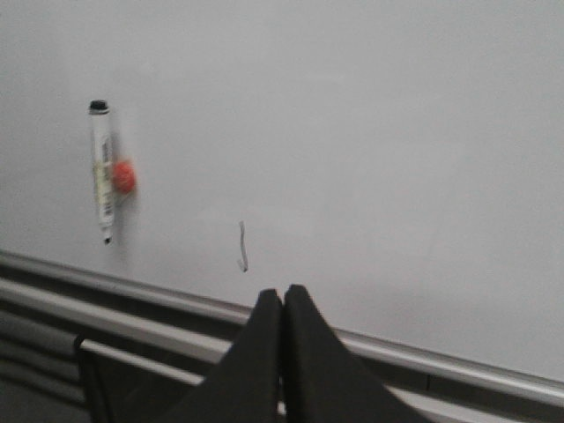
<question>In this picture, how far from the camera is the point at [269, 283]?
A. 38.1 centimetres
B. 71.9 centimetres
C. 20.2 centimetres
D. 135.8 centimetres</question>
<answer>A.</answer>
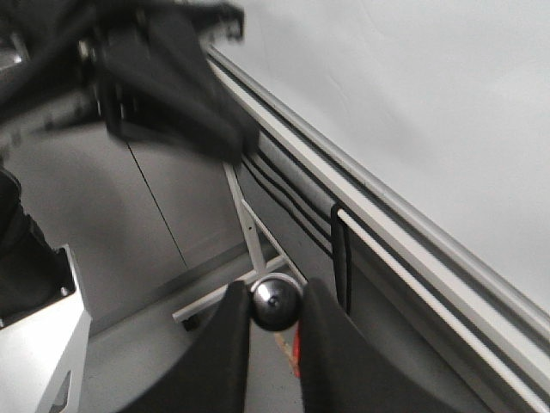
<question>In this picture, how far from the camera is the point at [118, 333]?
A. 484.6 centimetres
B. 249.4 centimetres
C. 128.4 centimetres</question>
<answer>C.</answer>
